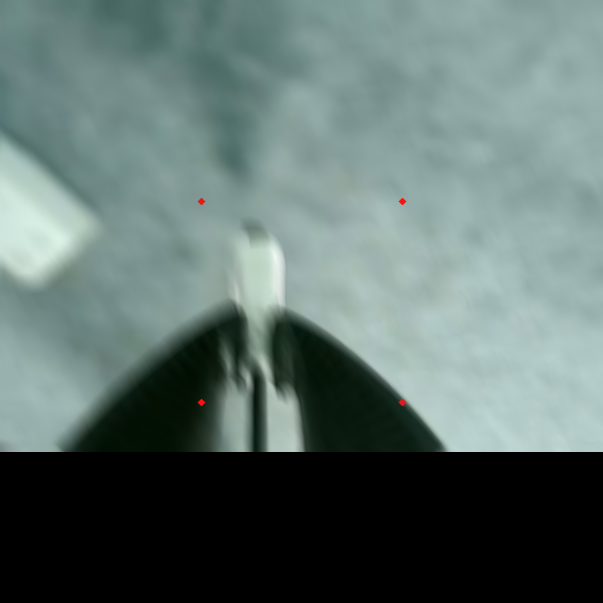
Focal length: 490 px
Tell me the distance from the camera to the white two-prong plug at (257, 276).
13.1 centimeters.
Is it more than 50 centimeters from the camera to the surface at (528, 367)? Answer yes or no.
No.
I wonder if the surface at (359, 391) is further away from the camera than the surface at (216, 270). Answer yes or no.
No.
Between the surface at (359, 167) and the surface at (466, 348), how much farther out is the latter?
4.2 centimeters.
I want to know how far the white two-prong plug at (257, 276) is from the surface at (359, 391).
4.5 centimeters.
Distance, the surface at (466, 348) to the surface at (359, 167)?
9.9 centimeters.
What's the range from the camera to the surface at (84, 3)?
15.0 centimeters.
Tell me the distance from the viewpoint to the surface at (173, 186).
17.7 centimeters.
